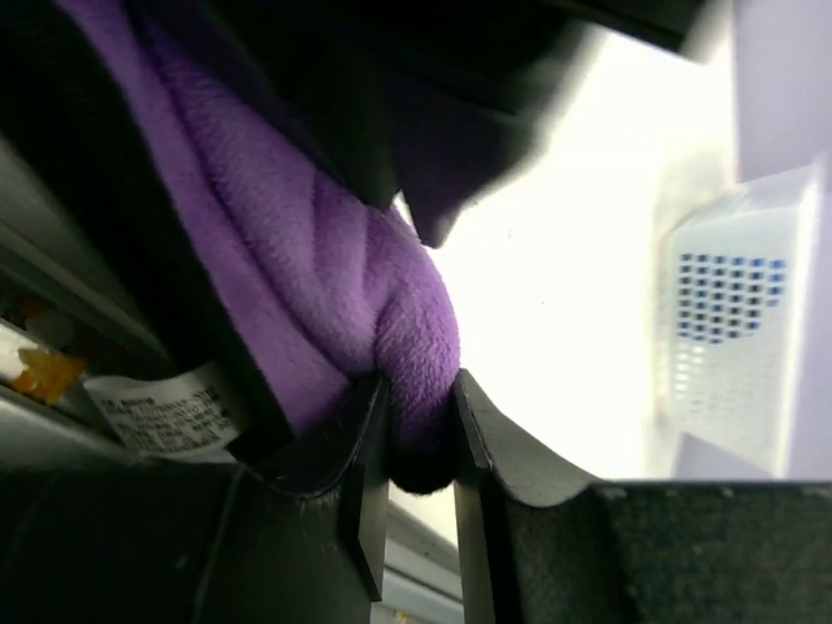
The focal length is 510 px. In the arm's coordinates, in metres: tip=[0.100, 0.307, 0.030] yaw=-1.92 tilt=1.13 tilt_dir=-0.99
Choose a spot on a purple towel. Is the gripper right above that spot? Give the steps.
Purple towel: at (333, 295)
Where the gripper would land: (355, 371)
Offset right in the image: about -0.037 m
Offset up in the image: about 0.026 m
Image right, in the arm's axes = (cos(yaw), sin(yaw)) = (cos(-1.92), sin(-1.92)) = (-0.342, -0.940)
Image up, in the arm's axes = (-sin(yaw), cos(yaw)) = (0.940, -0.342)
Move = offset right * image right + offset up * image up = -0.037 * (-0.342, -0.940) + 0.026 * (0.940, -0.342) = (0.037, 0.026) m
New position = tip + move = (0.100, 0.307) + (0.037, 0.026) = (0.137, 0.333) m
Length of the move = sqrt(0.037^2 + 0.026^2) = 0.045 m
Lined up (within 0.02 m)? 0.045 >= 0.02, so no
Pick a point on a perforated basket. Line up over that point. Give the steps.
Perforated basket: at (737, 260)
Where the gripper would land: (355, 371)
Offset right in the image: about 0.357 m
Offset up in the image: about 0.047 m
Image right, in the arm's axes = (cos(yaw), sin(yaw)) = (cos(-1.92), sin(-1.92)) = (-0.342, -0.940)
Image up, in the arm's axes = (-sin(yaw), cos(yaw)) = (0.940, -0.342)
Move = offset right * image right + offset up * image up = 0.357 * (-0.342, -0.940) + 0.047 * (0.940, -0.342) = (-0.078, -0.352) m
New position = tip + move = (0.100, 0.307) + (-0.078, -0.352) = (0.022, -0.045) m
Length of the move = sqrt((-0.078)^2 + (-0.352)^2) = 0.361 m
Lined up before moving (within 0.02 m)? 0.361 >= 0.02, so no
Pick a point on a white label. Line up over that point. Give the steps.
White label: at (183, 416)
Where the gripper would land: (355, 371)
Offset right in the image: about -0.062 m
Offset up in the image: about -0.001 m
Image right, in the arm's axes = (cos(yaw), sin(yaw)) = (cos(-1.92), sin(-1.92)) = (-0.342, -0.940)
Image up, in the arm's axes = (-sin(yaw), cos(yaw)) = (0.940, -0.342)
Move = offset right * image right + offset up * image up = -0.062 * (-0.342, -0.940) + (-0.001) * (0.940, -0.342) = (0.020, 0.059) m
New position = tip + move = (0.100, 0.307) + (0.020, 0.059) = (0.120, 0.366) m
Length of the move = sqrt(0.020^2 + 0.059^2) = 0.062 m
Lined up before moving (within 0.02 m)? 0.062 >= 0.02, so no
